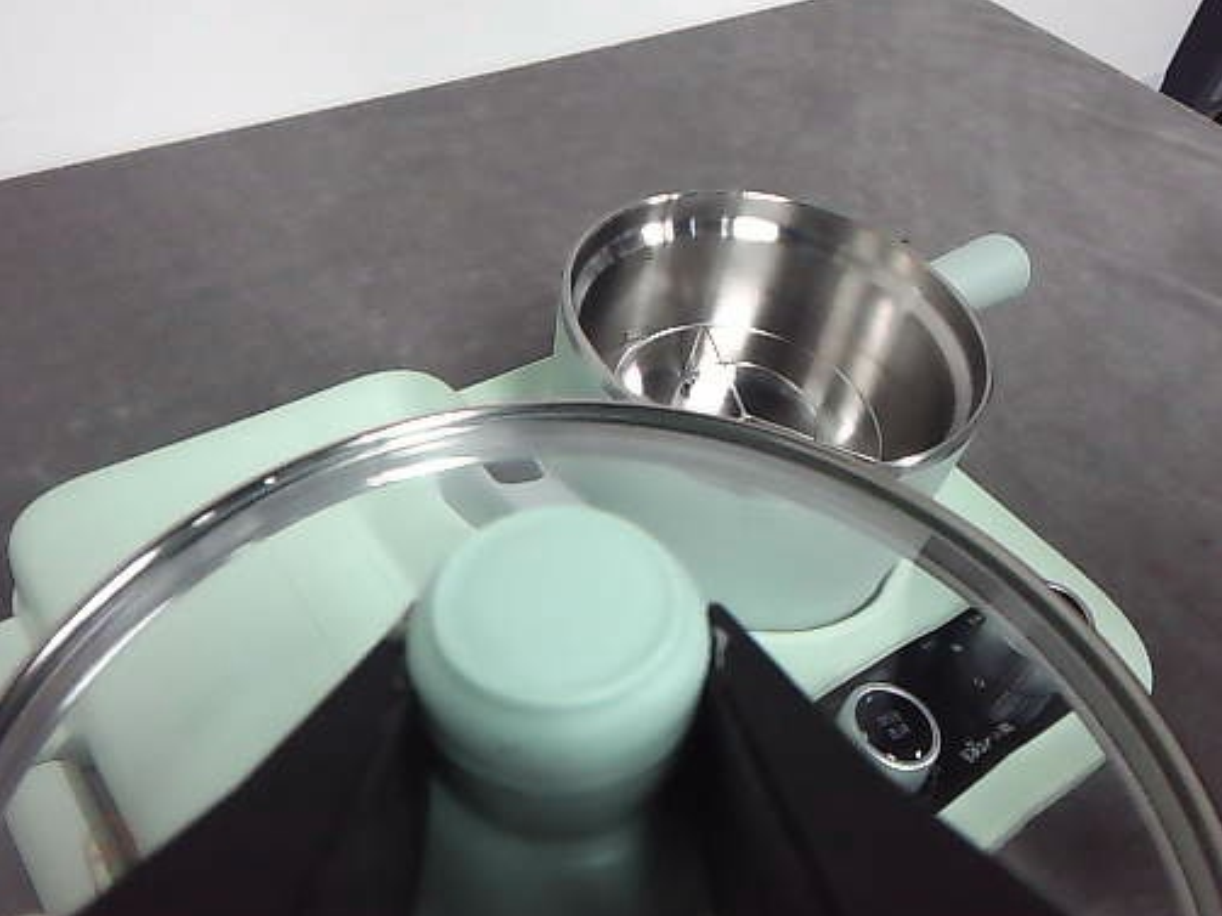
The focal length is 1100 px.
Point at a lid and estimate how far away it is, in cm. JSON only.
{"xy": [421, 700], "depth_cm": 10.1}
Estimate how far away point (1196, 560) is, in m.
0.535
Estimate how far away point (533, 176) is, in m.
0.705
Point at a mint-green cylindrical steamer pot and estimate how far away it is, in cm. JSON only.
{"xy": [744, 304], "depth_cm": 46.7}
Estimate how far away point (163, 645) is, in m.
0.332
